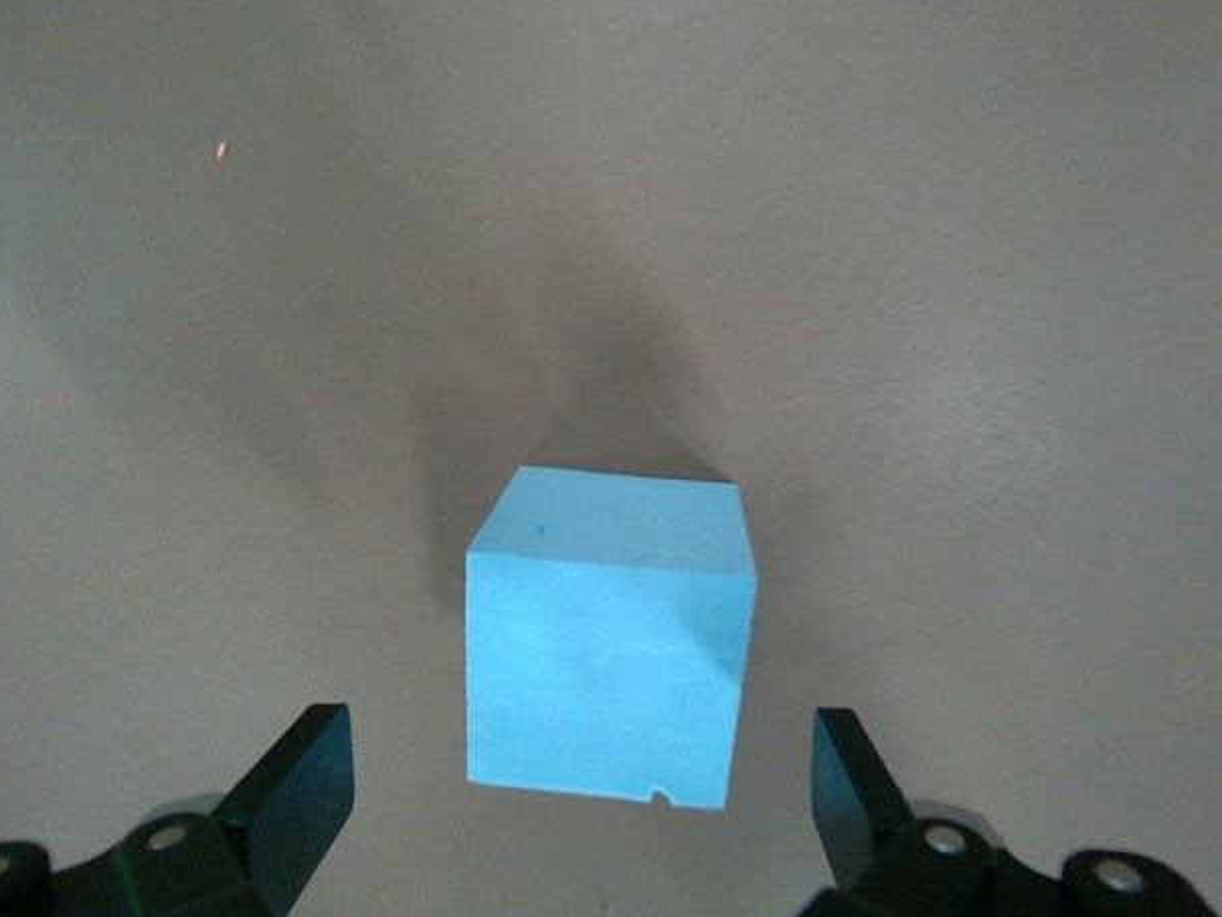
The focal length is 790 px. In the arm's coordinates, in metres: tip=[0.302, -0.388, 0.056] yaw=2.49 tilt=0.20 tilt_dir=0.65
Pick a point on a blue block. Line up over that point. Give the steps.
Blue block: pixel (609, 640)
Spot straight below the gripper: (586, 728)
Offset right in the image ≈ 0.006 m
Offset up in the image ≈ 0.022 m
Image right, in the arm's axes = (cos(yaw), sin(yaw)) = (cos(2.49), sin(2.49)) = (-0.795, 0.606)
Image up, in the arm's axes = (-sin(yaw), cos(yaw)) = (-0.606, -0.795)
Move = offset right × image right + offset up × image up = 0.006 × (-0.795, 0.606) + 0.022 × (-0.606, -0.795) = (-0.018, -0.014) m
Target = tip + move = (0.302, -0.388) + (-0.018, -0.014) = (0.284, -0.402) m
Distance to move = √((-0.018)² + (-0.014)²) = 0.023 m
Lined up to begin with (within 0.02 m)? 0.023 ≥ 0.02, so no
